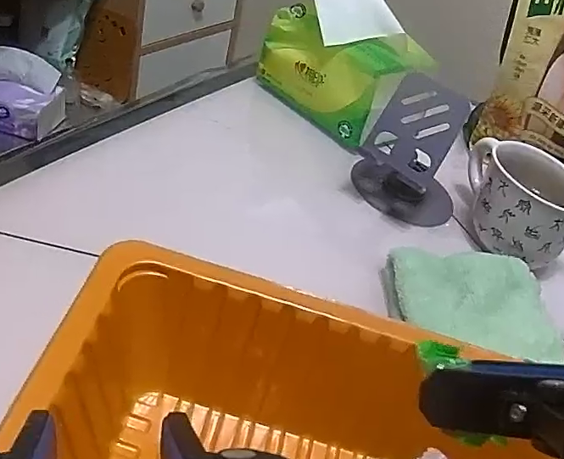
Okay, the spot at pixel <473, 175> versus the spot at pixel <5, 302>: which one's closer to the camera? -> The spot at pixel <5, 302>
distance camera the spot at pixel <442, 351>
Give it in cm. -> 27.5 centimetres
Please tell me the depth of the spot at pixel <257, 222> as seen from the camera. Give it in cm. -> 43.2 centimetres
